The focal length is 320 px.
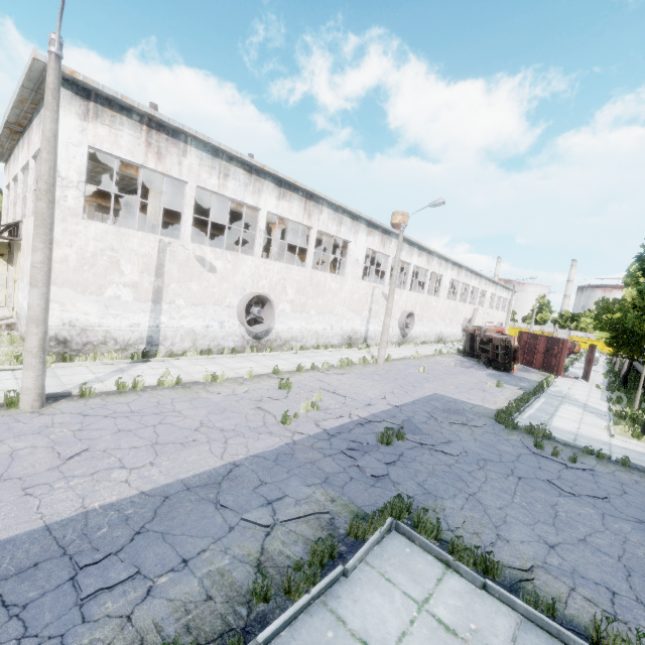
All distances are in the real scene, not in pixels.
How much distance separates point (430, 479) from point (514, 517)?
174cm

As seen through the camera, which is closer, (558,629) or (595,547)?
(558,629)

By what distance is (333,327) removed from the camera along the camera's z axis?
77.9 ft

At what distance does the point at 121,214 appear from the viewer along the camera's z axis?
28391 millimetres

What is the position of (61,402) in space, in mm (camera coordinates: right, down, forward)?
(-7144, 2197, 8844)

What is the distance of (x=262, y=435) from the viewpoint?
28.3 ft

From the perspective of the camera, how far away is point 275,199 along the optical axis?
18062 millimetres

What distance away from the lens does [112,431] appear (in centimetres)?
770

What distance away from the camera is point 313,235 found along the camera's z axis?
20719 millimetres

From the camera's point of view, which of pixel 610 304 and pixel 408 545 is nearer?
pixel 408 545

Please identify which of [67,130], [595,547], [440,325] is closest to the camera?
[595,547]

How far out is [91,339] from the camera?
12.7m

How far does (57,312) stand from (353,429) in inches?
449

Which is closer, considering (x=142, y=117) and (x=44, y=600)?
(x=44, y=600)

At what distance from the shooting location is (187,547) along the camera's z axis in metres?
4.76

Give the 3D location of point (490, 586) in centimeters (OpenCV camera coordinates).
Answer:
(246, 386, 472)

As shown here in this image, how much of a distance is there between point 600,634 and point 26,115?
79.5 feet

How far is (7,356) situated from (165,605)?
40.9 feet

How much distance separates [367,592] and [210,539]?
7.99 feet

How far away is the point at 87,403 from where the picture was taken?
901 centimetres

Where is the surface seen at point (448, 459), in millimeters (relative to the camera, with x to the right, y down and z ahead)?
(3475, 3751, 8859)

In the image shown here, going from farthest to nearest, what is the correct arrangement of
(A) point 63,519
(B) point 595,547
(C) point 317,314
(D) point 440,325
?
1. (D) point 440,325
2. (C) point 317,314
3. (B) point 595,547
4. (A) point 63,519

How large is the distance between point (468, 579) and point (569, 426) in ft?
38.5
